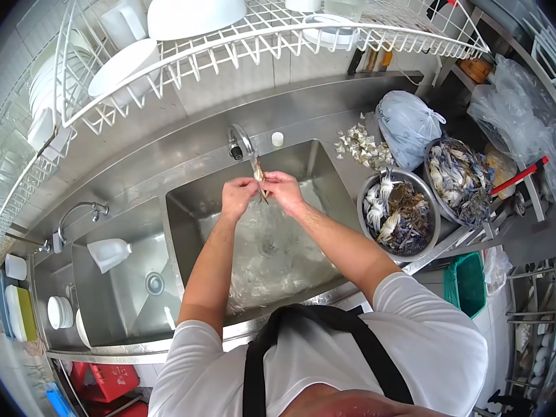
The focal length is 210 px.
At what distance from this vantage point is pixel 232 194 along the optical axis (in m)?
0.498

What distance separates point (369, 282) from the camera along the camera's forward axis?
0.344m

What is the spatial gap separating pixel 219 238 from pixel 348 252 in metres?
0.270

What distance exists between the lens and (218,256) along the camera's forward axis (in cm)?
43.0

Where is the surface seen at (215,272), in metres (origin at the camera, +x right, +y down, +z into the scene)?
(-0.126, 0.127, 0.404)

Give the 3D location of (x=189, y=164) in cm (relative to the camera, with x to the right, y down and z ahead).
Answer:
(-33.4, -16.4, 74.8)

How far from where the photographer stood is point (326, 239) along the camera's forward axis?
1.451ft

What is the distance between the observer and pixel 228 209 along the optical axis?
49.0 cm

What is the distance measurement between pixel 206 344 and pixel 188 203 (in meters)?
0.688

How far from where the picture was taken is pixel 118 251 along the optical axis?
0.763 meters

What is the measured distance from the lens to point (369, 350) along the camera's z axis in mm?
188

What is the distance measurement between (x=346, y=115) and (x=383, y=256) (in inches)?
25.35

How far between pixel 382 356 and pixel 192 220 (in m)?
0.899

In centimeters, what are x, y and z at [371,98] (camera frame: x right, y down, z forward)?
(41.5, -49.3, 80.1)

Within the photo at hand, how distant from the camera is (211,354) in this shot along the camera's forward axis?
0.793 feet

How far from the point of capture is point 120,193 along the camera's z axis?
711 mm
